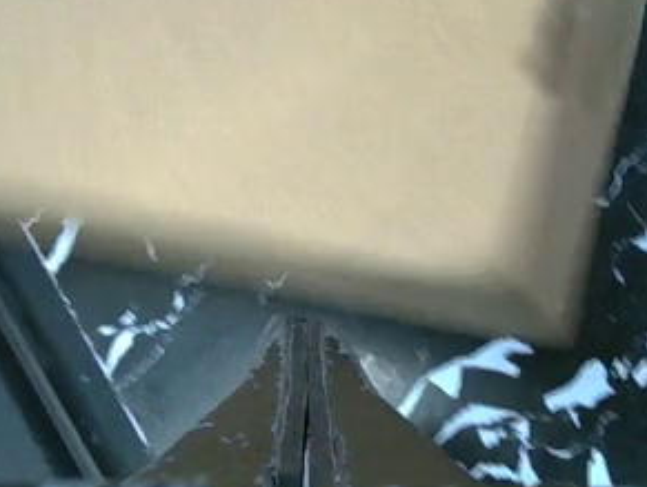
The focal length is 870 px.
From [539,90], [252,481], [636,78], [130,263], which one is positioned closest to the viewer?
[252,481]

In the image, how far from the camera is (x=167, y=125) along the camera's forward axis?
0.495ft

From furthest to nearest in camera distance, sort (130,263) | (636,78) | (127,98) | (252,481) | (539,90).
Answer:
(130,263)
(636,78)
(127,98)
(539,90)
(252,481)

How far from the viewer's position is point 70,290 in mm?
227

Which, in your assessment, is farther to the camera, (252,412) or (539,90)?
(539,90)

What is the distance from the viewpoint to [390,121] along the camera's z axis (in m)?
0.133

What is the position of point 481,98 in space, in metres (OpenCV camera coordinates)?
(0.023, -0.022, 0.130)

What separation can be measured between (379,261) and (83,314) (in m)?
0.119

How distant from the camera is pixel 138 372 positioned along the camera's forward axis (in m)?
0.214

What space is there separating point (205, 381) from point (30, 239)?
0.221ft

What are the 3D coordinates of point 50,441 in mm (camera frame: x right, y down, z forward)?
(-68, 49, 216)

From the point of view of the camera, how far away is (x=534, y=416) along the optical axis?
185mm

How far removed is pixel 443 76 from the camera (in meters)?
0.132

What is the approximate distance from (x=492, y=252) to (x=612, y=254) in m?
0.078

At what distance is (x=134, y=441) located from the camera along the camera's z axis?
210 millimetres

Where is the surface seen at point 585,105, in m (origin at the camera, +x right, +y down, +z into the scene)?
(0.043, -0.023, 0.142)

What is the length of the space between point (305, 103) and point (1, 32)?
0.241 ft

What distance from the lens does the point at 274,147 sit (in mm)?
140

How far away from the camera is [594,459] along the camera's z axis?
0.179 meters

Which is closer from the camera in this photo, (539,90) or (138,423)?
(539,90)

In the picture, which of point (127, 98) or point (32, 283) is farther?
point (32, 283)

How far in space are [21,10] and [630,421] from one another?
0.149 meters
